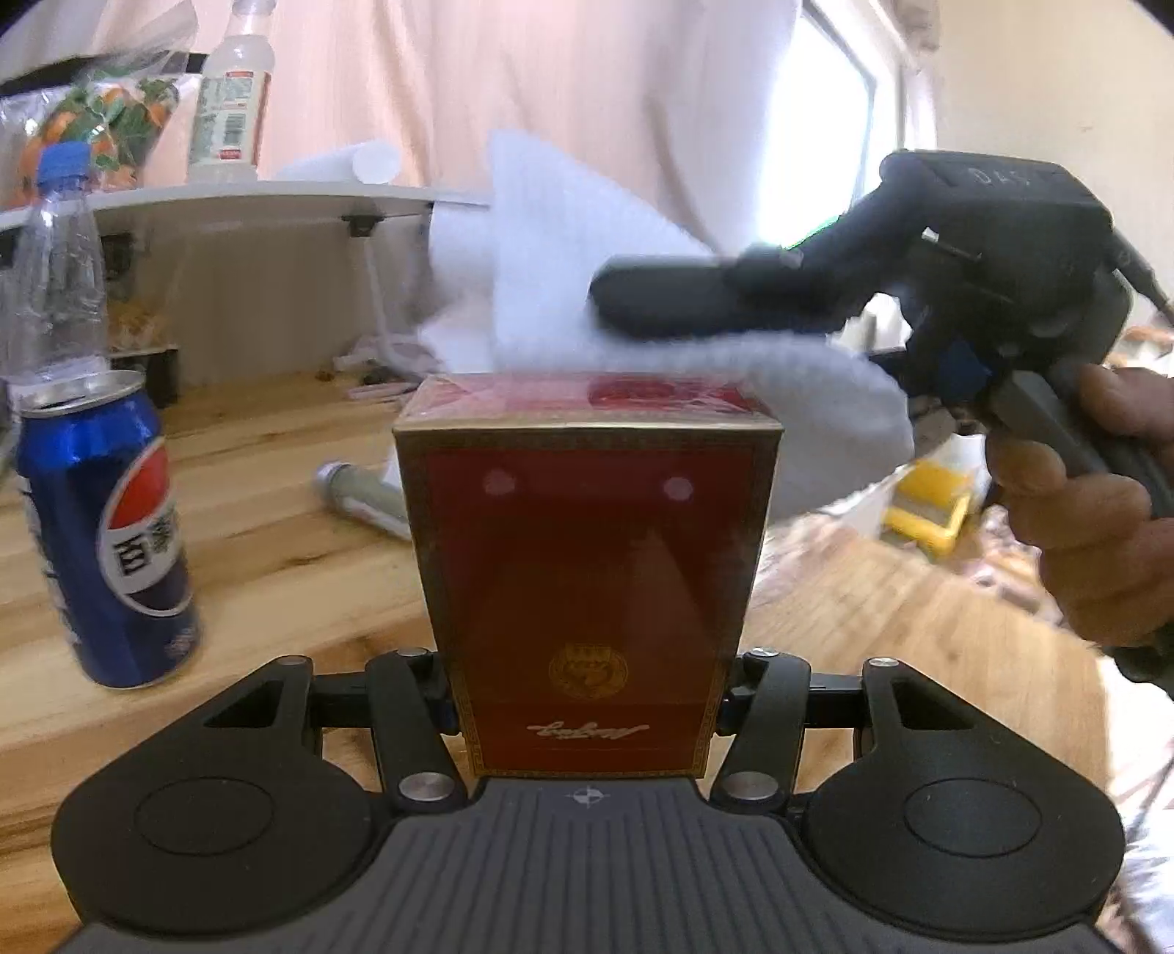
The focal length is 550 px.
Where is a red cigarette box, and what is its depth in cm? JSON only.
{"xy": [588, 518], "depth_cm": 7.5}
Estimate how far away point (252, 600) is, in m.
0.219
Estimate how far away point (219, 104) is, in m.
0.254
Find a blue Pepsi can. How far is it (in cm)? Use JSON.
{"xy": [132, 614], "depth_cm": 13.9}
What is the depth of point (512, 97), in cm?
61.5
